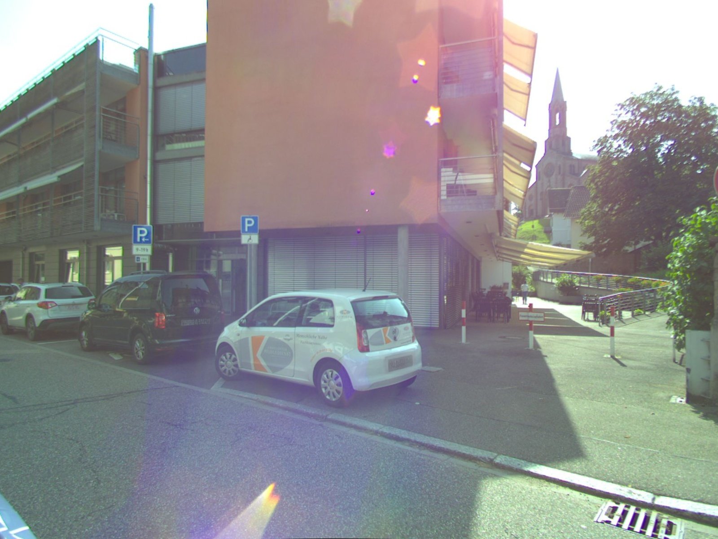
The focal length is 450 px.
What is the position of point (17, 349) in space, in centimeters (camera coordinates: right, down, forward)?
(-829, 188, 1049)

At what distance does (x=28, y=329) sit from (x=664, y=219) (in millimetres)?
41002

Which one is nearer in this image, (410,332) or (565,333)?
(410,332)

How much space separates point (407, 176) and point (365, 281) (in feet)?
13.9

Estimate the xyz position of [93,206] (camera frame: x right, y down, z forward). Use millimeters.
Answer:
(-9925, -2276, 16286)

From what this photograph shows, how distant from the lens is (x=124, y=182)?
1871 cm

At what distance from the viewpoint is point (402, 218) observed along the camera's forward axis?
11.9 m

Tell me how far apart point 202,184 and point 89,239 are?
6748 mm

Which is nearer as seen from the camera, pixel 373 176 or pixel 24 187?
pixel 373 176

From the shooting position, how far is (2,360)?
8.69 metres

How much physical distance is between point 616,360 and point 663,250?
2880cm

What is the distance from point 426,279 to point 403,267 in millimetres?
2351

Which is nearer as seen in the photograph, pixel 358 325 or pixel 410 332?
pixel 358 325

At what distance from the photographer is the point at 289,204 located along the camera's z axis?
1300 cm

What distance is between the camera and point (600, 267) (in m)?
46.1

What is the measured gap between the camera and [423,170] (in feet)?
38.7

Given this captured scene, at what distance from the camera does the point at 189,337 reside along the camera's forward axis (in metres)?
8.82

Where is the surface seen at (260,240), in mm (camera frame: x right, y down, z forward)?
(-2352, -660, 10552)

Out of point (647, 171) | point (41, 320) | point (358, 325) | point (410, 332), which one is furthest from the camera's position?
point (647, 171)

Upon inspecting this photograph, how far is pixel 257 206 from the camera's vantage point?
1333 cm

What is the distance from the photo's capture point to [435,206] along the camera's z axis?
1170cm

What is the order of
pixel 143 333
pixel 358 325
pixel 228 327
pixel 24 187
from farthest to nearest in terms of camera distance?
pixel 24 187 > pixel 143 333 > pixel 228 327 > pixel 358 325

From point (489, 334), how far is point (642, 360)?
14.8 ft
